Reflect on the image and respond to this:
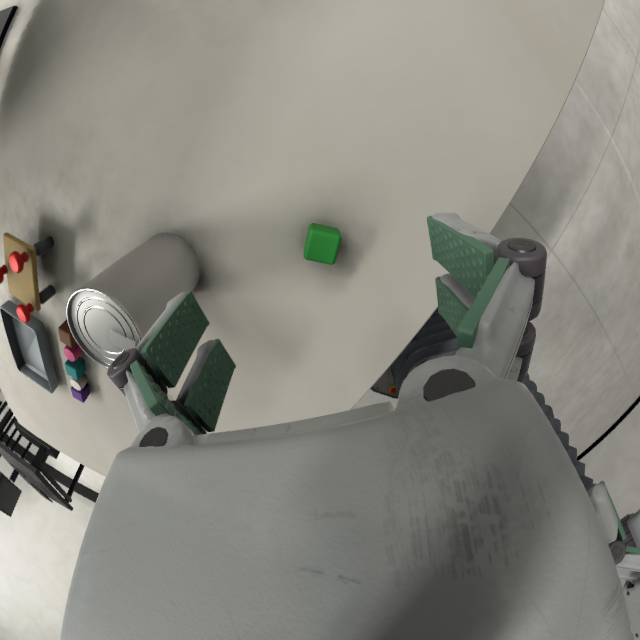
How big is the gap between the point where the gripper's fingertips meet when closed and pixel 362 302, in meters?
0.183

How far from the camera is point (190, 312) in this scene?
0.119 meters

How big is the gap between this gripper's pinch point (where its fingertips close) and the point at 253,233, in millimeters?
165

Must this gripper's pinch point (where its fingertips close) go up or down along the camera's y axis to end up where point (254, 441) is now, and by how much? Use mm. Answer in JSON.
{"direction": "down", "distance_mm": 28}

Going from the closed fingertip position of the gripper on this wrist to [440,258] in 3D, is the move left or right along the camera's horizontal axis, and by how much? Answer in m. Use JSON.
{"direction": "right", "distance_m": 0.051}

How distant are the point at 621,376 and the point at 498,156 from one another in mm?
3469

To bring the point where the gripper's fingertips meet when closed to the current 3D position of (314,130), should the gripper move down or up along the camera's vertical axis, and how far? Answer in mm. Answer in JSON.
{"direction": "up", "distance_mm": 158}

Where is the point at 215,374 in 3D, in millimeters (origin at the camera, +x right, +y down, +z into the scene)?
(-51, 27, 128)

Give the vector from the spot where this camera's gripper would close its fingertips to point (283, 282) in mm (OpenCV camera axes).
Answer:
(-37, -30, 161)

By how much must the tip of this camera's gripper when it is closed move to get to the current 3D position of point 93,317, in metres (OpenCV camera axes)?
(-0.169, 0.007, 0.032)

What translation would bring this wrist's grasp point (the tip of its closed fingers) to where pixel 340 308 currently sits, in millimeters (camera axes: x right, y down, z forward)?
(24, -4, 180)

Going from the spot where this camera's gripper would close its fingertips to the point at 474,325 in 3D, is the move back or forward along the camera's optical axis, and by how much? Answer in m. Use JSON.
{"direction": "back", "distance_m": 0.081}

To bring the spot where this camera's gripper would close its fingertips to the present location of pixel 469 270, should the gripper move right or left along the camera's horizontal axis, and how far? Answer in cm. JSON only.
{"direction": "right", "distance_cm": 5.1}

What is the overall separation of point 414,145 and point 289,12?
0.582ft

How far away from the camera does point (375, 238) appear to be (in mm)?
265

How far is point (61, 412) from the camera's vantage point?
1.476 feet

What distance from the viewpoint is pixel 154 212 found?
0.788 ft

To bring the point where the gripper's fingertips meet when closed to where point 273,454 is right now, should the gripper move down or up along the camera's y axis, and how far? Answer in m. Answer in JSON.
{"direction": "down", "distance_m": 0.028}

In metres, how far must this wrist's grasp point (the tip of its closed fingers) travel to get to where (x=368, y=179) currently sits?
0.166

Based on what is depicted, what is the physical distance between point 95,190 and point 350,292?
1.039ft
